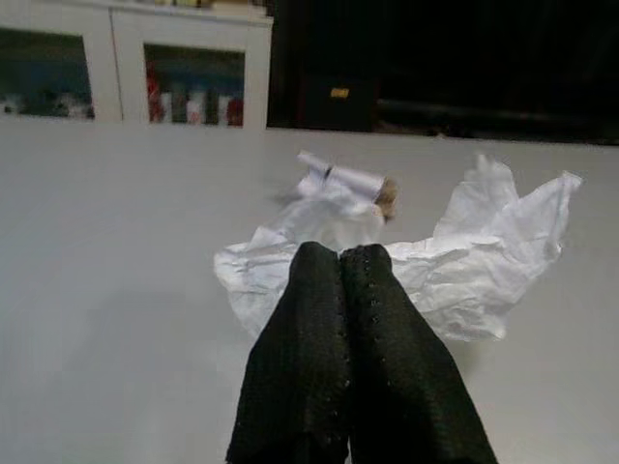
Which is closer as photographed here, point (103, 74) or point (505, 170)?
point (505, 170)

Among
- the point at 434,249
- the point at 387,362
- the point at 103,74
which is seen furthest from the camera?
the point at 103,74

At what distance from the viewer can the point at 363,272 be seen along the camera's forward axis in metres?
0.080

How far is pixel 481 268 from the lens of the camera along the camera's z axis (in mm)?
128

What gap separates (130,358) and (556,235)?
192 millimetres

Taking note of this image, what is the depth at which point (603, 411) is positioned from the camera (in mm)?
196

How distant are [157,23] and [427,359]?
99.7 centimetres

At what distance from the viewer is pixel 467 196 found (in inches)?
5.74

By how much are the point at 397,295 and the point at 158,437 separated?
5.19 inches

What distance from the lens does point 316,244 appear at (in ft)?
0.309

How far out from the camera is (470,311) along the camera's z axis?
5.18 inches

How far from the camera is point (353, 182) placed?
0.378m

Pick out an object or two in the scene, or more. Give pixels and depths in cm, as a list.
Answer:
- tissue (464,262): 12.8 cm

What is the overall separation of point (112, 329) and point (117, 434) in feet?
0.210

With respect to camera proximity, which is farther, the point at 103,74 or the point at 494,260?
the point at 103,74

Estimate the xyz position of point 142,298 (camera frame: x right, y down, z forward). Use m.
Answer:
(-0.098, 0.042, 0.229)

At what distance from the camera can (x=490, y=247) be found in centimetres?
13.0

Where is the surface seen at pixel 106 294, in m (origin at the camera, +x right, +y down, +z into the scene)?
(-0.119, 0.039, 0.228)
